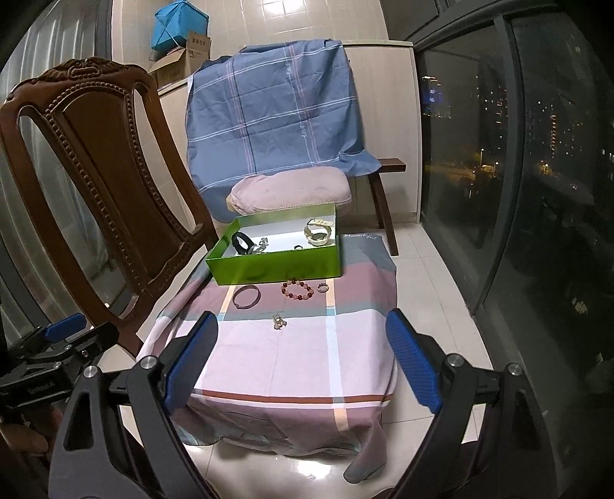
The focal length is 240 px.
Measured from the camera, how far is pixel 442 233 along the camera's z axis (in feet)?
3.609

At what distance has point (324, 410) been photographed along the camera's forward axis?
0.813ft

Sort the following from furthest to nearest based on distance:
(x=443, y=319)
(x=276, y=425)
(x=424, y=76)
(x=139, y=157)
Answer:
(x=424, y=76) → (x=443, y=319) → (x=139, y=157) → (x=276, y=425)

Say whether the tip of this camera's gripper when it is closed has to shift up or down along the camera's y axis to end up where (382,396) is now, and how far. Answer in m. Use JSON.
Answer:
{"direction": "down", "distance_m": 0.156}

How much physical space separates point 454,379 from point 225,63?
147.4 cm

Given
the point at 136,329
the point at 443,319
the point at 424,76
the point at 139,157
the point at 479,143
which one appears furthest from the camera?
the point at 424,76

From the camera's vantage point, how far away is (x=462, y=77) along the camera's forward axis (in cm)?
57.2

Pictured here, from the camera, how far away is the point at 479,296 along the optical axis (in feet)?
2.299

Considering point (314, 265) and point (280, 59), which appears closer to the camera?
point (314, 265)

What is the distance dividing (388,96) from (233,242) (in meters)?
1.091

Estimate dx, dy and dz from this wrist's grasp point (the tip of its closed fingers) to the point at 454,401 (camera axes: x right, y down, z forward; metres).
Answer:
(0.044, 0.009, -0.080)

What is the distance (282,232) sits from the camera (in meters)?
0.642

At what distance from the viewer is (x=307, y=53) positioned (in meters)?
0.889

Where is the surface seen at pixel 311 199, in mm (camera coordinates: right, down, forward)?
(23, -138, 638)

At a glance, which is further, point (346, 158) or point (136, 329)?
point (346, 158)

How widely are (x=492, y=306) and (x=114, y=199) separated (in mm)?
1112

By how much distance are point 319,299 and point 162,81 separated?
1661mm

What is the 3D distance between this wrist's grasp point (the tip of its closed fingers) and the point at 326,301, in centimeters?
28.9

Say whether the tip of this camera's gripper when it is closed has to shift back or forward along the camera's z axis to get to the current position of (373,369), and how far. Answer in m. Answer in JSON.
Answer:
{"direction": "forward", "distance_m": 0.155}

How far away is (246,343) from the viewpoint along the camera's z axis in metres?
0.362

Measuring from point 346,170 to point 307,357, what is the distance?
2.928ft

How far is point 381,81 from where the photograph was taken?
95.5 cm

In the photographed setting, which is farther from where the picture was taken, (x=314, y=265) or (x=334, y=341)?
(x=314, y=265)

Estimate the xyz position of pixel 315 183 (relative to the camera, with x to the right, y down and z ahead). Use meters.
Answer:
(0.039, -0.211, 0.736)

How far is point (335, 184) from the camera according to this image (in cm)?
71.3

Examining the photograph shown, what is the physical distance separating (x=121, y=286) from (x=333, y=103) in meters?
1.548

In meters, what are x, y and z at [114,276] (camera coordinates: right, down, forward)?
(-1.171, 0.170, 1.113)
